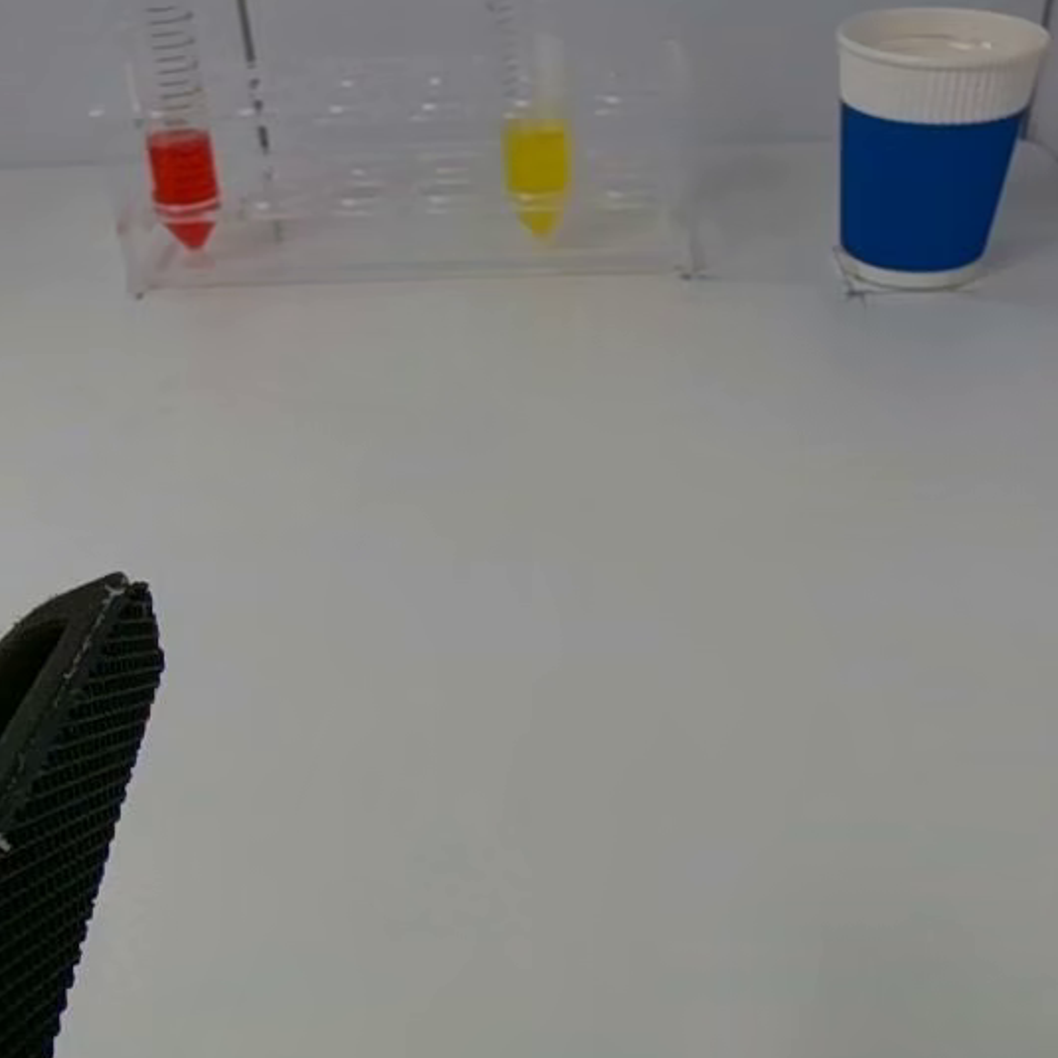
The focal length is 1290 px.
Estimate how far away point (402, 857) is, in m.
0.288
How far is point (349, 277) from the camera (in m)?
0.541
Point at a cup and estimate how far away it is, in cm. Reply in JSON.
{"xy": [940, 64], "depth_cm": 45.5}
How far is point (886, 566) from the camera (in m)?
0.369
